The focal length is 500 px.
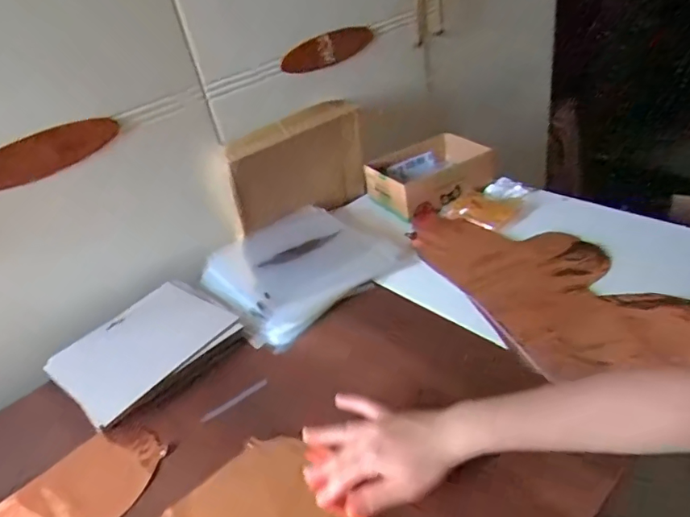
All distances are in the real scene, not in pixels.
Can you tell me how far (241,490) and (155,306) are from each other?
327 millimetres

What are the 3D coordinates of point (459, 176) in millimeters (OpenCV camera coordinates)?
(208, -148, 900)

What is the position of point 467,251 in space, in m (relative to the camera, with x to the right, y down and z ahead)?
(0.192, -0.011, 0.778)

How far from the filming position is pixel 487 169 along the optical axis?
97.1cm

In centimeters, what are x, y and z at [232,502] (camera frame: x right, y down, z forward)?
(-10.5, 22.8, 46.4)

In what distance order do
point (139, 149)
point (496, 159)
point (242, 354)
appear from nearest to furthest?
point (242, 354) < point (139, 149) < point (496, 159)

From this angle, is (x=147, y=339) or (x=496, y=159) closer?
(x=147, y=339)

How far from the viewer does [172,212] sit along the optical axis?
0.759 metres

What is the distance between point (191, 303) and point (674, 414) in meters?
0.570

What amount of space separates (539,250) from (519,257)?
0.038 m

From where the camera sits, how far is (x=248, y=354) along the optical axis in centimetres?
62.8

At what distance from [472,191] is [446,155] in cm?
15.1

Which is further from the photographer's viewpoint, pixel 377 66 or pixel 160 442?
pixel 377 66

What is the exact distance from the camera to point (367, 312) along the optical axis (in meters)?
0.652

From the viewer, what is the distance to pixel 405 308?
658mm

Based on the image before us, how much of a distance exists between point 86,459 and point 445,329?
43.8 centimetres

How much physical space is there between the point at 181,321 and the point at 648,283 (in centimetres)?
71.1

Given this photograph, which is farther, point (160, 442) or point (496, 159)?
point (496, 159)

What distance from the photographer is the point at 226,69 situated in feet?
2.907

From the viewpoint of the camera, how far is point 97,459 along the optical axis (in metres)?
0.541

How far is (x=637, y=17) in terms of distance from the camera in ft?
1.655

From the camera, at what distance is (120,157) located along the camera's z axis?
2.254ft

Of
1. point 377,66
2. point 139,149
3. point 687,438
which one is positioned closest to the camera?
point 687,438
